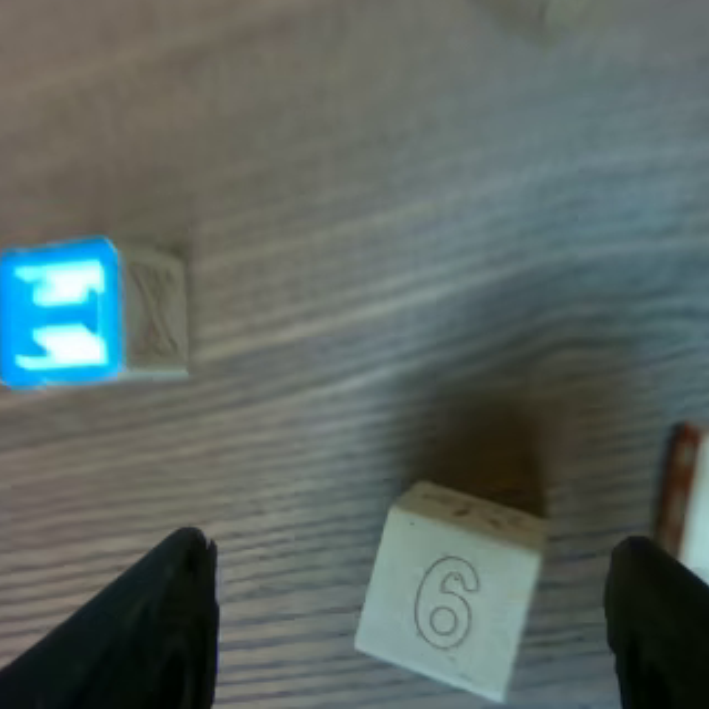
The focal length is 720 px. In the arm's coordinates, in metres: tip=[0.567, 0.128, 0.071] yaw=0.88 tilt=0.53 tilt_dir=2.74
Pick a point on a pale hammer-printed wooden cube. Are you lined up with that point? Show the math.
Pale hammer-printed wooden cube: at (464, 546)
Where the gripper would land: (477, 492)
Error right in the picture: about -0.001 m
Error up in the picture: about -0.007 m
Picture right, in the arm's axes = (cos(yaw), sin(yaw)) = (cos(0.88), sin(0.88)) = (0.637, 0.771)
Picture up, in the arm's axes = (-sin(yaw), cos(yaw)) = (-0.771, 0.637)
Move = error right * picture right + error up * picture up = -0.001 * (0.637, 0.771) + (-0.007) * (-0.771, 0.637) = (0.005, -0.005) m
Target = tip + move = (0.567, 0.128) + (0.005, -0.005) = (0.572, 0.123) m
Distance to move = sqrt(0.005^2 + (-0.005)^2) = 0.007 m
Lined up (within 0.02 m)? 0.007 < 0.02, so yes
